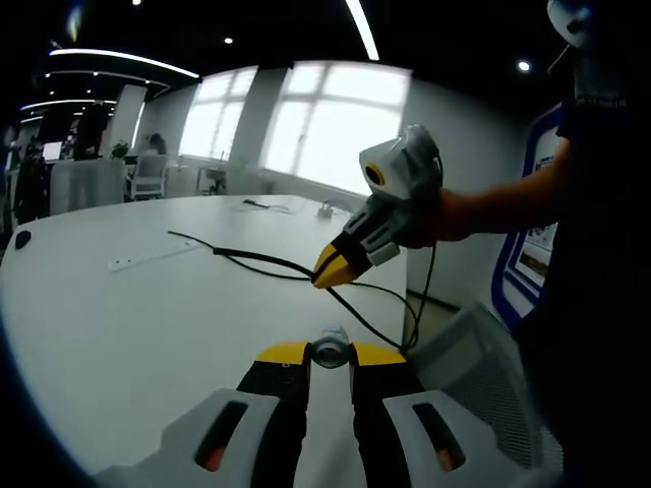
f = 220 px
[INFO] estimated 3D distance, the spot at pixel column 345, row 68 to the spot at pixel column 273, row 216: 2.58 m
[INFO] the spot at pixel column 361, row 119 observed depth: 2.30 m
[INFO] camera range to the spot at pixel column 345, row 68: 2.21 m
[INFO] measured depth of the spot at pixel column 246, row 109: 2.86 m
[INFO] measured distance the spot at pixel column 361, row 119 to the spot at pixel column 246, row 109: 1.98 m
